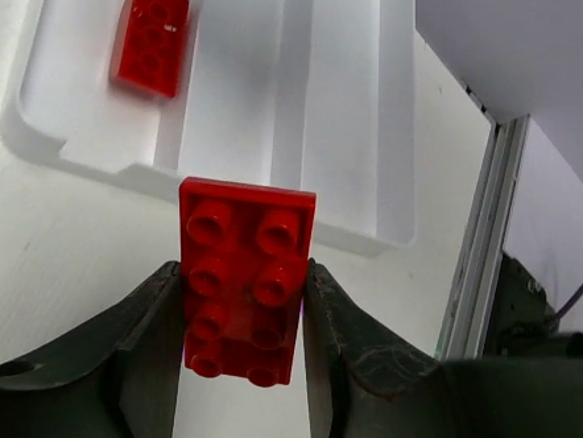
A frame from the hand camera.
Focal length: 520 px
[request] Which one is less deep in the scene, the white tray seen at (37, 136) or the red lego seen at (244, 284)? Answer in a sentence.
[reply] Looking at the white tray seen at (37, 136) and the red lego seen at (244, 284), the camera sits closer to the red lego.
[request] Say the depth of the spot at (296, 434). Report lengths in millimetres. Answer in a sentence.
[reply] The camera sees the spot at (296, 434) at a depth of 312 millimetres.
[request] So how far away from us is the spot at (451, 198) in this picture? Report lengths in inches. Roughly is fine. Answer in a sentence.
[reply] Measured from the camera, the spot at (451, 198) is 19 inches away.
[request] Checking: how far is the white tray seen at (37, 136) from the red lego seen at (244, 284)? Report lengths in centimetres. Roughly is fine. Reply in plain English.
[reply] Straight-line distance, the white tray seen at (37, 136) to the red lego seen at (244, 284): 14 centimetres.
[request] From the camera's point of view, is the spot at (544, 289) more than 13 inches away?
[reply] Yes.
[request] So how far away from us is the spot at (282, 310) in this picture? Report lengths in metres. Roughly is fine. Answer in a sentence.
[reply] From where the picture was taken, the spot at (282, 310) is about 0.14 metres away.
